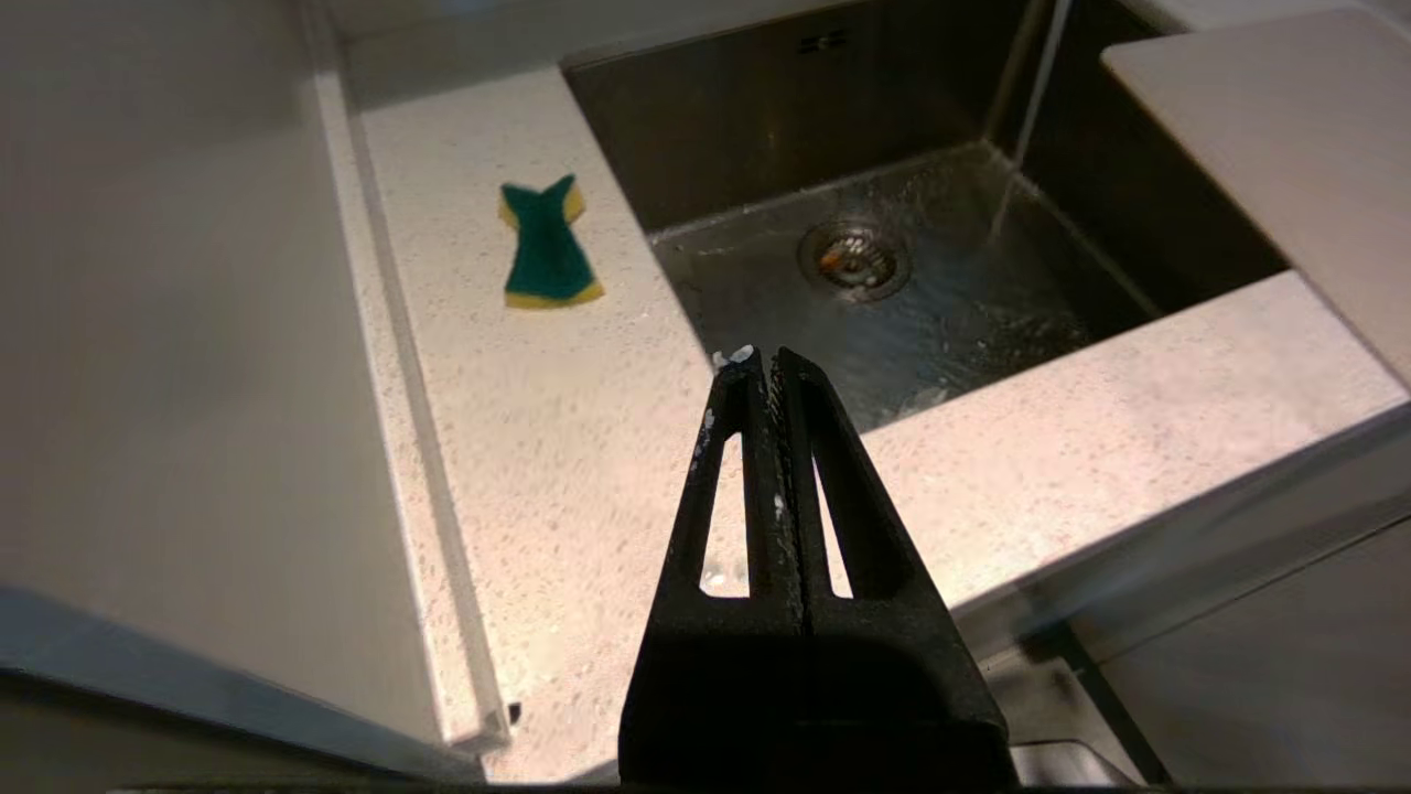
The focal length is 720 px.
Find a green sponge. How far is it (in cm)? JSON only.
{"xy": [551, 282], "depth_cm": 43.8}
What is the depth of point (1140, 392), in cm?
41.0
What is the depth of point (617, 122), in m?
0.638
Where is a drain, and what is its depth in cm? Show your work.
Pixel: (854, 263)
Opposite edges: (805, 235), (904, 282)
Size in pixels = √((904 − 805)² + (282 − 235)²) = 110 px
Real size ≈ 11.6 cm
Distance = focal length × real size / size in pixels = 720 × 11.6 / 110 = 75.9 cm
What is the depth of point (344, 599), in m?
0.236
